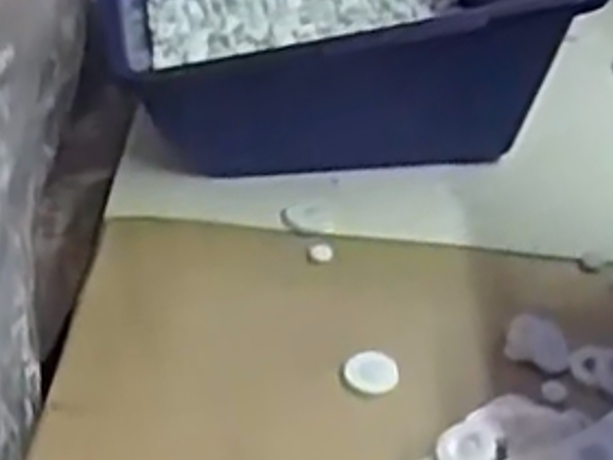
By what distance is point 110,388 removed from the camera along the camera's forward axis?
0.383m

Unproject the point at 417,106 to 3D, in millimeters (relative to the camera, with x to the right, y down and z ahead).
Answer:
(38, -42, 445)

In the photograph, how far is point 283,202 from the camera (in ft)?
1.481

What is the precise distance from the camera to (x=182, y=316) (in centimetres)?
40.7

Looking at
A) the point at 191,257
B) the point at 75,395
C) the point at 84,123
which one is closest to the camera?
the point at 75,395

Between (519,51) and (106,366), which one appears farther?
(519,51)

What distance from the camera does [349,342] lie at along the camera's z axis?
0.403m

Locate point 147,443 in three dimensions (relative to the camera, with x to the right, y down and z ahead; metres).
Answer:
(-0.044, 0.059, 0.369)

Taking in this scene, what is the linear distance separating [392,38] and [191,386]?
125mm

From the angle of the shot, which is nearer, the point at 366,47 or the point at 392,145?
the point at 366,47

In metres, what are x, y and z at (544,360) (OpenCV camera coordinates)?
(0.071, 0.039, 0.398)

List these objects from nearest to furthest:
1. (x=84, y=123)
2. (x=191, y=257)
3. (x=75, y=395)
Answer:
(x=75, y=395), (x=191, y=257), (x=84, y=123)

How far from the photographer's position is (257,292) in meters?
0.418

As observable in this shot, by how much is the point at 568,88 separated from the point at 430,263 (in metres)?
0.123

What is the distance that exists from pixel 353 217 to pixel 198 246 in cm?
5.5

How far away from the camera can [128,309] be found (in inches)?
15.96

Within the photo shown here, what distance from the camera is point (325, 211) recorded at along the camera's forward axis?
0.448 meters

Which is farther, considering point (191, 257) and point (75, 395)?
point (191, 257)

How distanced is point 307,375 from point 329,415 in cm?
1.6

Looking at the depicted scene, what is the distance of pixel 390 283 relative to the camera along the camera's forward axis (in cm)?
42.3

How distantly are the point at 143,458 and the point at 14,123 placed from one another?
0.111 m

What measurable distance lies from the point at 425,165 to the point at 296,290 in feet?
0.263

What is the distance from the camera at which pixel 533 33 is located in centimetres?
42.5
